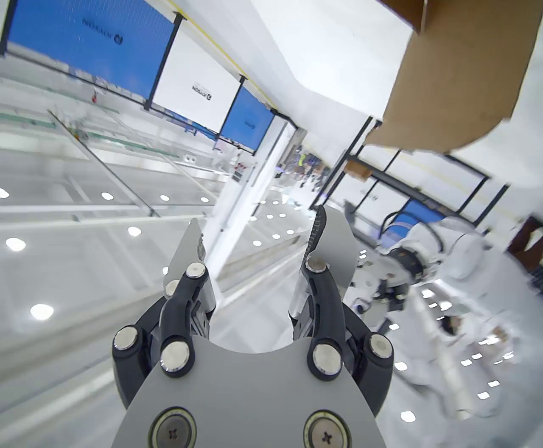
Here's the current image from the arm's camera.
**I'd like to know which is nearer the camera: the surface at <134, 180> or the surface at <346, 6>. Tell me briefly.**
The surface at <346, 6>, I think.

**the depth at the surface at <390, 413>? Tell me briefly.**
3.51 metres, roughly.

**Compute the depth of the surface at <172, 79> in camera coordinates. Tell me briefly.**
Somewhere near 2.40 metres.

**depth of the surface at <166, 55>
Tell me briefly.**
Maybe 2.18 metres.

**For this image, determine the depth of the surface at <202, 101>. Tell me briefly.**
Approximately 2.77 metres.

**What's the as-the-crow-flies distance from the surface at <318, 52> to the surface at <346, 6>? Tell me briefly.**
I'd say 0.14 metres.

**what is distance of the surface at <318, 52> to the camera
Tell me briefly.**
Roughly 0.37 metres.

